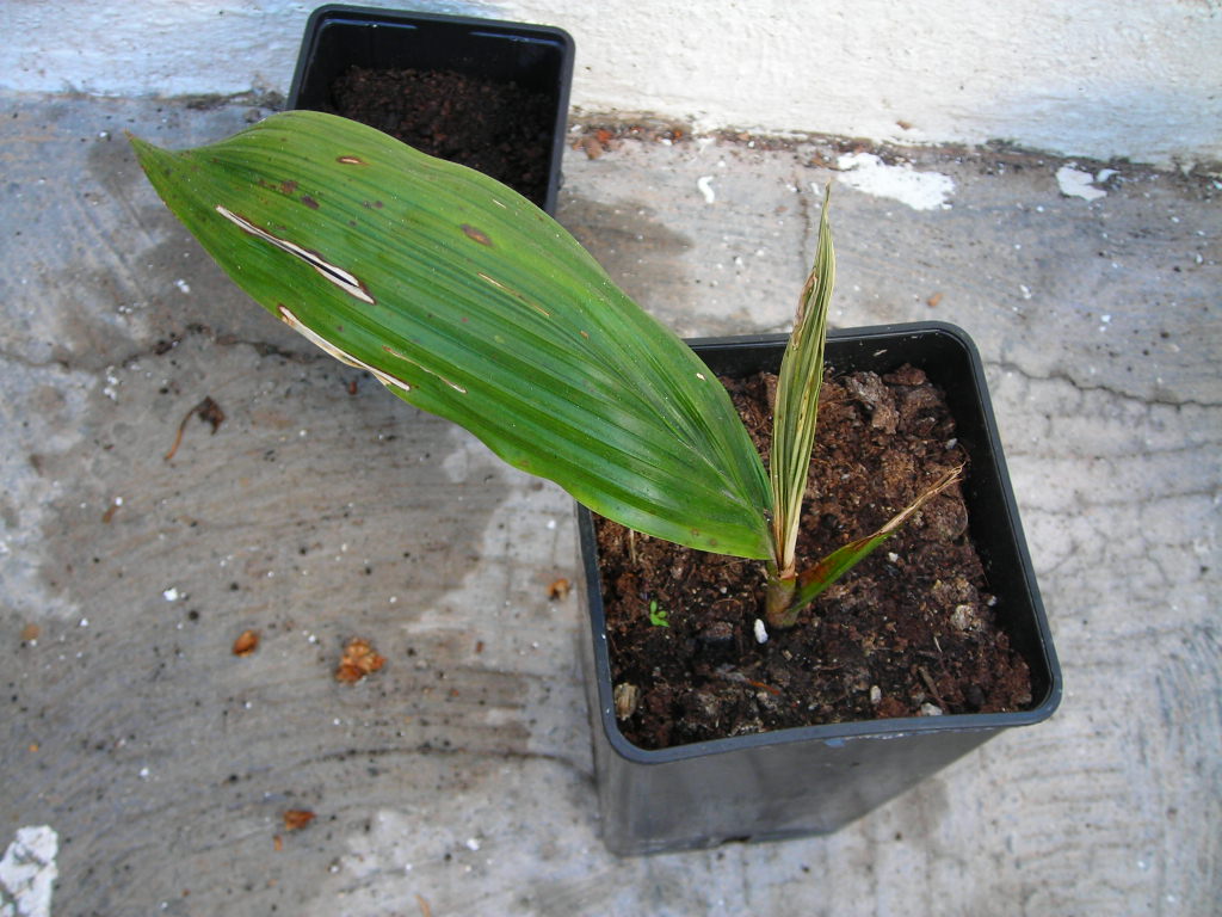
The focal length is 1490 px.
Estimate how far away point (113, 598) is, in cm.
44.4
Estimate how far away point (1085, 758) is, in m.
0.432
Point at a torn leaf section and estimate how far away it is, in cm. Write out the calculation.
Location: (304, 256)
Endpoints: (216, 205), (372, 297)
Span in the image = sqrt((372 - 216)^2 + (297 - 205)^2) = 181 px
Actual span: about 3.6 cm
Distance from the camera = focal length * actual span / span in the image = 1490 * 3.6 / 181 = 29.6 cm
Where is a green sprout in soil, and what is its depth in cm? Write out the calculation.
Location: (511, 338)
Endpoints: (133, 142), (877, 546)
Span in the image = sqrt((877 - 133)^2 + (546 - 142)^2) = 847 px
Actual span: about 17.1 cm
Distance from the camera = focal length * actual span / span in the image = 1490 * 17.1 / 847 = 30.1 cm
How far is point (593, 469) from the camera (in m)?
0.298
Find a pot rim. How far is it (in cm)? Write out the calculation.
Location: (863, 725)
Endpoints: (635, 762), (1006, 468)
Span in the image = sqrt((1006 - 635)^2 + (762 - 468)^2) = 473 px
Actual span: about 10.4 cm
Distance from the camera = focal length * actual span / span in the image = 1490 * 10.4 / 473 = 32.8 cm
